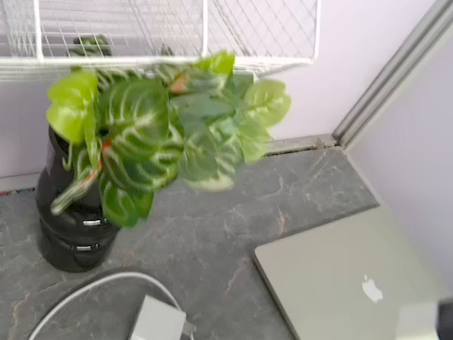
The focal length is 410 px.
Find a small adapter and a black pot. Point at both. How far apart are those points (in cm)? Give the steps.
Small adapter: pixel (156, 333), depth ≈ 43.7 cm
Black pot: pixel (75, 242), depth ≈ 42.7 cm
Gap in the image plane ≈ 12.5 cm
Depth gap = 43.7 - 42.7 = 1.0 cm
Total distance = sqrt(gap in the image plane^2 + depth gap^2) = sqrt(12.5^2 + 1.0^2) = 12.5 cm
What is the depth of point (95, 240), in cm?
42.6
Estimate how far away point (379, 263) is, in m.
0.62
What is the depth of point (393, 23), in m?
0.66
